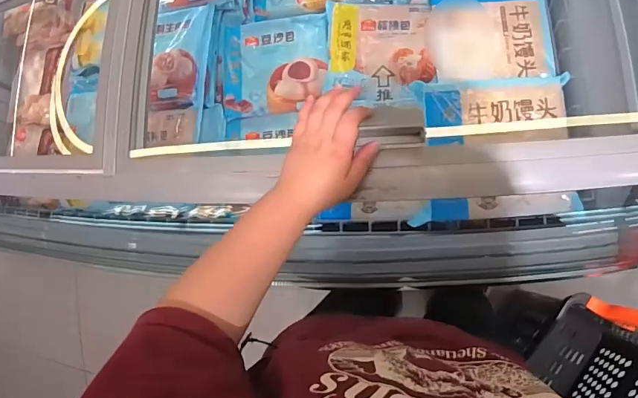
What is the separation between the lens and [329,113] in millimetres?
458

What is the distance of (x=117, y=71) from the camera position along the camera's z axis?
0.559 m

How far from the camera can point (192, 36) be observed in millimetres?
805

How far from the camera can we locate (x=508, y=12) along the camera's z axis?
0.701 m

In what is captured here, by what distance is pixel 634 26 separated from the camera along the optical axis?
0.444 meters

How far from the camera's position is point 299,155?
46.0 centimetres

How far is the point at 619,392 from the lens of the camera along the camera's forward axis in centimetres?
80.2

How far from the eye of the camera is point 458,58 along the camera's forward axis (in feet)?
2.430

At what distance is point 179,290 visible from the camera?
1.218 ft
